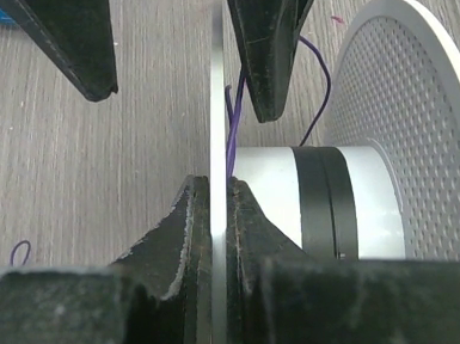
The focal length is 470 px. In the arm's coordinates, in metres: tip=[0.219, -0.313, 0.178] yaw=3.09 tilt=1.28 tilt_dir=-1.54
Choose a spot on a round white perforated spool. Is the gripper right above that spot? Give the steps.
Round white perforated spool: pixel (406, 100)
Going straight down, the gripper lands at: (286, 258)
Gap right in the image ~ 0.061 m
Gap up in the image ~ 0.025 m
Image right, in the arm's axes = (cos(yaw), sin(yaw)) = (cos(3.09), sin(3.09)) = (-0.999, 0.052)
Image up, in the arm's axes = (-sin(yaw), cos(yaw)) = (-0.052, -0.999)
Move = gap right * image right + gap up * image up = 0.061 * (-0.999, 0.052) + 0.025 * (-0.052, -0.999) = (-0.062, -0.022) m
Target = tip + move = (0.219, -0.313) + (-0.062, -0.022) = (0.157, -0.335) m
Distance to move = sqrt((-0.062)**2 + (-0.022)**2) = 0.066 m
Lined up (within 0.02 m)? 0.066 >= 0.02, so no
